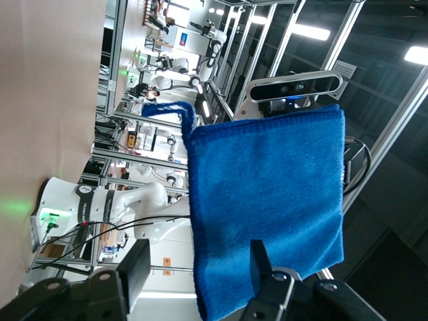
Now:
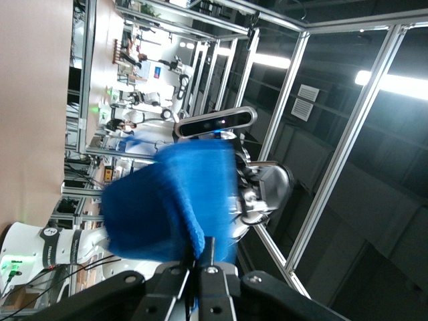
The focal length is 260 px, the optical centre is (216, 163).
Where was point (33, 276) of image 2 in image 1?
[68, 230]
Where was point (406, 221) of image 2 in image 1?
out of view
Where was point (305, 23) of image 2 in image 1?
out of view
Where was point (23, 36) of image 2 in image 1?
out of view
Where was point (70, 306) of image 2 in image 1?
on the gripper
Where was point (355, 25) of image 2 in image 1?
out of view
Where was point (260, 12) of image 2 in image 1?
out of view
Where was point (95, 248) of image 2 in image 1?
[126, 209]
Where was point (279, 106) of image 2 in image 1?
hidden
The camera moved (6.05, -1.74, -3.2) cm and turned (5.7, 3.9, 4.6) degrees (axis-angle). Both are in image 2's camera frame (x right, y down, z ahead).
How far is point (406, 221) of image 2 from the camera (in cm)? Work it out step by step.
Match in image 1: out of view, so can't triangulate
Depth: about 201.5 cm
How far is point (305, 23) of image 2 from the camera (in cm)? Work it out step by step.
Match in image 1: out of view, so can't triangulate
Depth: about 134.9 cm
